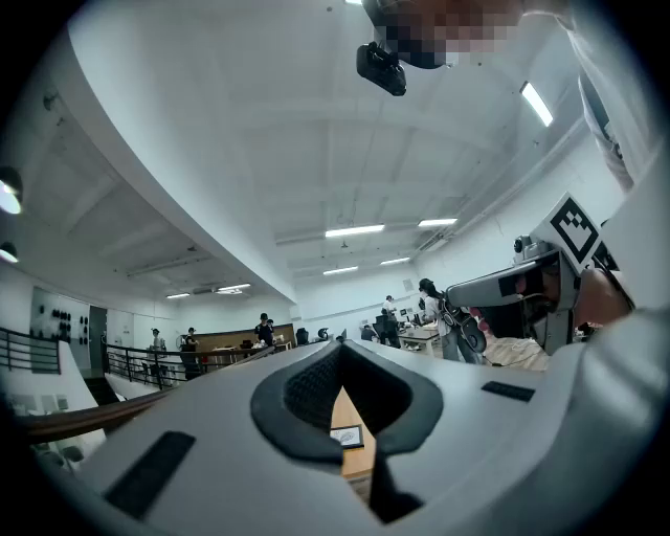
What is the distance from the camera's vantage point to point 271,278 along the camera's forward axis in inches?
122.16

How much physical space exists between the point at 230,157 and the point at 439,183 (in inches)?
165.77

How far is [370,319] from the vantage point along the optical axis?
588.8cm

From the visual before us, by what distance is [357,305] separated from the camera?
6.01 meters

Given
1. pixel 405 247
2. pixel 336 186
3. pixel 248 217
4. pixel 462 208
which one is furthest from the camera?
pixel 405 247

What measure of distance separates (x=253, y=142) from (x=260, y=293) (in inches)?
201.32

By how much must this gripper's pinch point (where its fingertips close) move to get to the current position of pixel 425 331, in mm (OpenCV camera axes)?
(1451, 1036, 2231)

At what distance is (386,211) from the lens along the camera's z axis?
4.03 metres

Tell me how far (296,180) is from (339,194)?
952 millimetres

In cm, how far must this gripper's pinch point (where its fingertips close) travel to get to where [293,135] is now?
268.9

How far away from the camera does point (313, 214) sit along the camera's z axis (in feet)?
11.81

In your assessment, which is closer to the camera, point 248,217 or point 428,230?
point 248,217

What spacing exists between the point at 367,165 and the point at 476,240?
450.4cm

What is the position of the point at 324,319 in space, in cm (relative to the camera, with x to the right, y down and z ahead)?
(-52.9, 202.2, 576.8)

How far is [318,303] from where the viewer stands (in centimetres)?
592.7

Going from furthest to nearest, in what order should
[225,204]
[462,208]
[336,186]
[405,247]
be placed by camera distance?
[405,247] > [462,208] > [336,186] > [225,204]

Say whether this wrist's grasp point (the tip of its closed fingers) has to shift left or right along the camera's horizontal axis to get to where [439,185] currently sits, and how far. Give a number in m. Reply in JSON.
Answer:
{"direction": "right", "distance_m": 2.492}

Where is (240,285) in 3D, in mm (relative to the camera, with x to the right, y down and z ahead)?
(-3289, 642, 4816)

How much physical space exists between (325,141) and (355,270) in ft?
16.00

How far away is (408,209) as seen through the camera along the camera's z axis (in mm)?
4065

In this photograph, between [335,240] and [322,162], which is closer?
[322,162]

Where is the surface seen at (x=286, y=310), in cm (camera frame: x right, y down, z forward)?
(-196.2, 167.9, 572.6)

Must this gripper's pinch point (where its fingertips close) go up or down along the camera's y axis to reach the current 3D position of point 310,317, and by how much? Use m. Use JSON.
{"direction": "down", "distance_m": 1.889}

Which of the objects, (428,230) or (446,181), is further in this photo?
(428,230)

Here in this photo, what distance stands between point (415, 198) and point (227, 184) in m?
3.98

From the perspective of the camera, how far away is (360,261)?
604.9 cm

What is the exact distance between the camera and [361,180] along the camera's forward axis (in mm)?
2917
